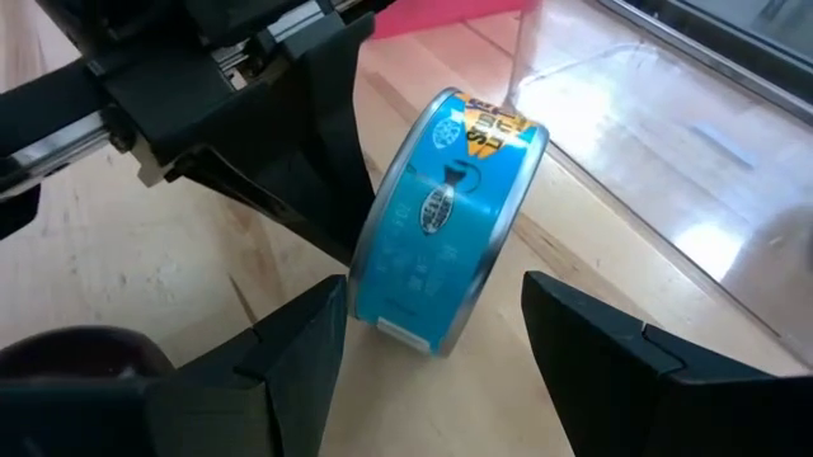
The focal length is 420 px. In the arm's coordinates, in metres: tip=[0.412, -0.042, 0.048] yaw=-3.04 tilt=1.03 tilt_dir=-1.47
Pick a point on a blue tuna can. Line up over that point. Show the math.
Blue tuna can: at (445, 249)
Going straight down, the gripper lands at: (444, 294)
Offset right in the picture: about 0.000 m
Offset up in the picture: about 0.006 m
Picture right, in the arm's axes = (cos(yaw), sin(yaw)) = (cos(-3.04), sin(-3.04)) = (-0.995, -0.101)
Picture up, in the arm's axes = (-sin(yaw), cos(yaw)) = (0.101, -0.995)
Move = offset right * picture right + offset up * picture up = 0.000 * (-0.995, -0.101) + 0.006 * (0.101, -0.995) = (0.001, -0.006) m
Target = tip + move = (0.412, -0.042) + (0.001, -0.006) = (0.413, -0.048) m
Length of the move = sqrt(0.001^2 + (-0.006)^2) = 0.006 m
Lined up before the move (within 0.02 m)? 0.006 < 0.02, so yes
